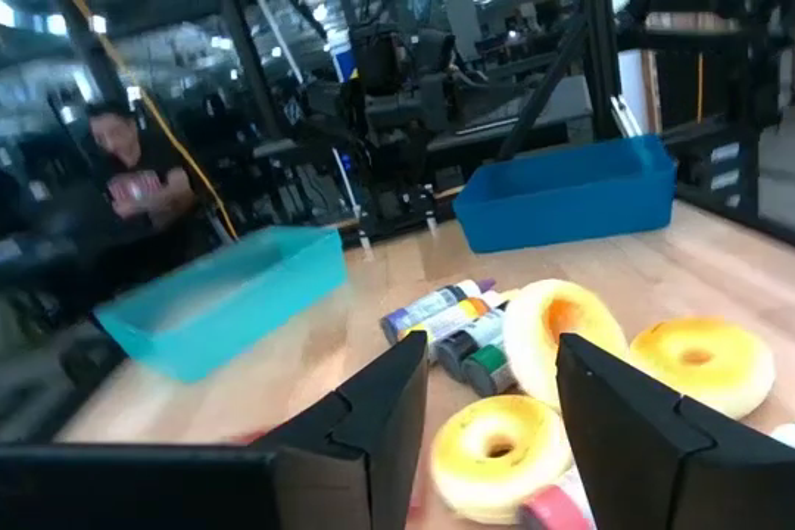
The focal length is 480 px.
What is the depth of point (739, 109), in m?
0.774
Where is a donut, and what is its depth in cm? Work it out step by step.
Pixel: (498, 432)
Edge pixels: (449, 504), (545, 405)
Span in pixels = √((545 − 449)² + (504 − 405)²) = 138 px
Physical span ≈ 8.0 cm
Depth = focal length × physical span ÷ span in pixels = 480 × 8.0 ÷ 138 = 27.8 cm
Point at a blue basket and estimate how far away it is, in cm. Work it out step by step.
Pixel: (574, 193)
Edge pixels: (456, 211), (673, 179)
Span in pixels = √((673 − 456)² + (211 − 179)²) = 219 px
Physical span ≈ 24.2 cm
Depth = focal length × physical span ÷ span in pixels = 480 × 24.2 ÷ 219 = 53.0 cm
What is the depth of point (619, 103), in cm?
71.4
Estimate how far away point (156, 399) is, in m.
0.485
